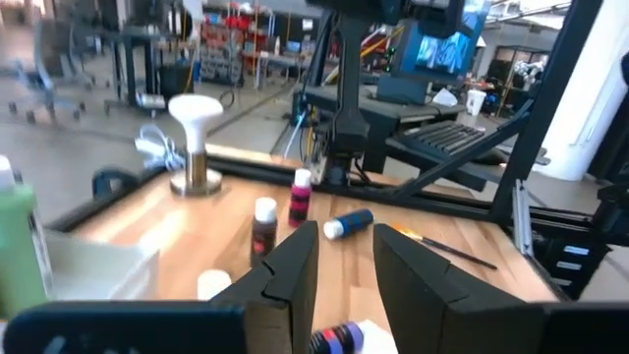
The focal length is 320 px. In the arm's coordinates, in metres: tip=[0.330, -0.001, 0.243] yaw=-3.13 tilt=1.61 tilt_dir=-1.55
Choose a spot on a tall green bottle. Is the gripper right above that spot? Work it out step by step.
Tall green bottle: at (25, 261)
Going straight down, the gripper lands: below the image
Gap right in the image ≈ -0.258 m
Gap up in the image ≈ 0.151 m
Image right, in the arm's axes = (cos(yaw), sin(yaw)) = (cos(-3.13), sin(-3.13)) = (-1.000, -0.012)
Image up, in the arm's axes = (-sin(yaw), cos(yaw)) = (0.012, -1.000)
Move = gap right × image right + gap up × image up = -0.258 × (-1.000, -0.012) + 0.151 × (0.012, -1.000) = (0.260, -0.148) m
Goal = tip + move = (0.330, -0.001) + (0.260, -0.148) = (0.590, -0.149) m
Distance to move = √(0.260² + (-0.148)²) = 0.299 m
Lined up (within 0.02 m)? 0.299 ≥ 0.02, so no
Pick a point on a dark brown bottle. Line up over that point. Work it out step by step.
Dark brown bottle: at (265, 219)
Going straight down, the gripper lands: below the image
Gap right in the image ≈ -0.059 m
Gap up in the image ≈ 0.278 m
Image right, in the arm's axes = (cos(yaw), sin(yaw)) = (cos(-3.13), sin(-3.13)) = (-1.000, -0.012)
Image up, in the arm's axes = (-sin(yaw), cos(yaw)) = (0.012, -1.000)
Move = gap right × image right + gap up × image up = -0.059 × (-1.000, -0.012) + 0.278 × (0.012, -1.000) = (0.062, -0.277) m
Goal = tip + move = (0.330, -0.001) + (0.062, -0.277) = (0.392, -0.278) m
Distance to move = √(0.062² + (-0.277)²) = 0.284 m
Lined up before moving (within 0.02 m)? 0.284 ≥ 0.02, so no
